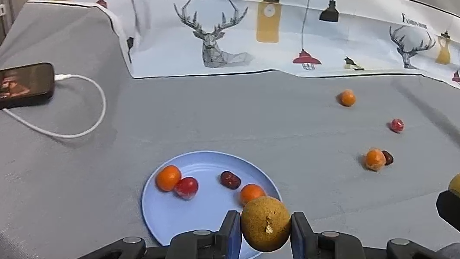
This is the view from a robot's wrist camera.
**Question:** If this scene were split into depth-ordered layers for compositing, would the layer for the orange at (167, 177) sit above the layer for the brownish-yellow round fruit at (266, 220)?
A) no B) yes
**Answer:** A

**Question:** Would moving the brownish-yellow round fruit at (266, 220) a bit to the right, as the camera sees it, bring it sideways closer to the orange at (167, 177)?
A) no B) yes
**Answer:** A

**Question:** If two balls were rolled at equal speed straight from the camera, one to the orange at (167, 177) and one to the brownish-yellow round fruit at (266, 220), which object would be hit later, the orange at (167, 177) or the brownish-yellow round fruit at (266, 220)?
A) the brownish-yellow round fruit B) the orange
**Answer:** B

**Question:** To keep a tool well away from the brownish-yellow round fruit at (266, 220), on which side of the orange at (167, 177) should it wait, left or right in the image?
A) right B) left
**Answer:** B

